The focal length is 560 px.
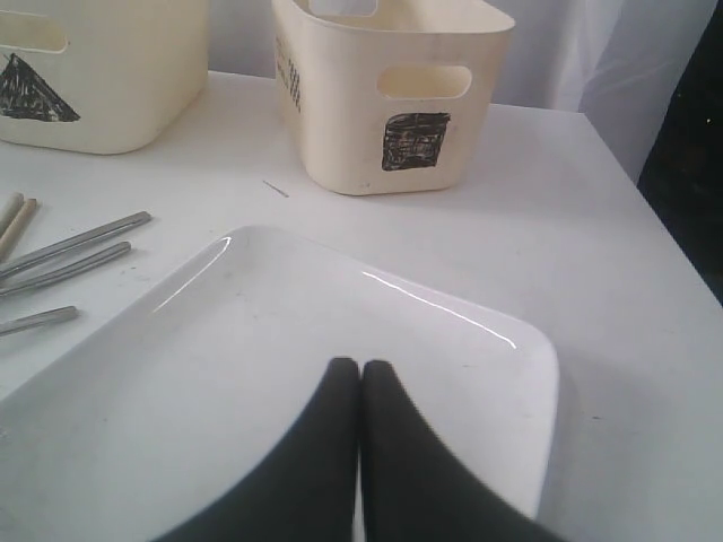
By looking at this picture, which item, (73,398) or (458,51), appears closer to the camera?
(73,398)

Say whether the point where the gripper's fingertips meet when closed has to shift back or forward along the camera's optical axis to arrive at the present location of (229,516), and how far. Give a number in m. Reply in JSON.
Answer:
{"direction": "back", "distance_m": 0.054}

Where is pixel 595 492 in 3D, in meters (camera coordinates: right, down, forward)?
(0.120, 0.125, 0.285)

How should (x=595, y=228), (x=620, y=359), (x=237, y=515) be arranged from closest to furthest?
1. (x=237, y=515)
2. (x=620, y=359)
3. (x=595, y=228)

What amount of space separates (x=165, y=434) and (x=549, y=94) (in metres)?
0.696

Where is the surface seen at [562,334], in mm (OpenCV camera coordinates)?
(136, 60, 377)

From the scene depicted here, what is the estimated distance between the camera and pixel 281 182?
0.514 meters

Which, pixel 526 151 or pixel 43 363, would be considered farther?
pixel 526 151

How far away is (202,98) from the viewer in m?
0.659

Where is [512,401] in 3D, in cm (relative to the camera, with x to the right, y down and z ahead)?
(8.9, 9.1, 32.7)

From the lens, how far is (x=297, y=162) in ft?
1.802

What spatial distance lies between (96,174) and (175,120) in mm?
131

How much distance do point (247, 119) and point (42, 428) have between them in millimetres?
409

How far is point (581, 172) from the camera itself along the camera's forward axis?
1.895 ft

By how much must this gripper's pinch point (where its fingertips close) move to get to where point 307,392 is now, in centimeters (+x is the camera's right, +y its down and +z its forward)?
(-2.9, 5.3, 20.1)

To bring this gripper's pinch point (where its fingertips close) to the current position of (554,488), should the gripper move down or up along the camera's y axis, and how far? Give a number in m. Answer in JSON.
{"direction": "down", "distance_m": 0.092}

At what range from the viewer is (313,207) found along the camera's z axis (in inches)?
19.05

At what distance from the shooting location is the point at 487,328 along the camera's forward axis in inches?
14.41

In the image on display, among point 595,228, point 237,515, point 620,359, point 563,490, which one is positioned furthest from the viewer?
point 595,228

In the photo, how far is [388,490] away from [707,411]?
1.115 ft

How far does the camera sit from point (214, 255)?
16.02 inches

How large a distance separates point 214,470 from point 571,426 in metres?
0.196

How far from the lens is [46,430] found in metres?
0.289

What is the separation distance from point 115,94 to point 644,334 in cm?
45.3

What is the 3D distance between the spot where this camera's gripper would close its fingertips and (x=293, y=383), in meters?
0.214

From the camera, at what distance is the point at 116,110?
487 millimetres

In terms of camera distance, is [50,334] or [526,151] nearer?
[50,334]
